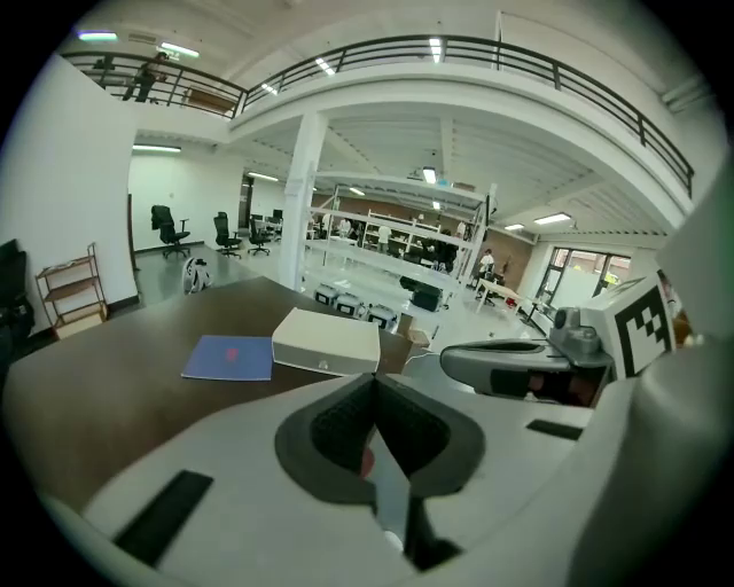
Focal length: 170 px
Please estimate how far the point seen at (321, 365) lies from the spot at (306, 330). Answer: 0.3 feet
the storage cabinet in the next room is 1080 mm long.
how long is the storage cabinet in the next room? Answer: the storage cabinet in the next room is 1080 mm long.
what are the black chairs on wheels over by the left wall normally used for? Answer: they're for sitting on, usually while working at a desk.
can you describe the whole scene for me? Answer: it's a big, bright indoor workspace seen through a fisheye lens, with a gripper in the foreground over a dark table holding a blue flat item and a pale box. behind it there are office chairs, shelving, tables and some people. an upper level with a dark railing runs across the top.
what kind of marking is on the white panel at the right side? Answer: it has a black and white blocky square pattern, like a fiducial marker.
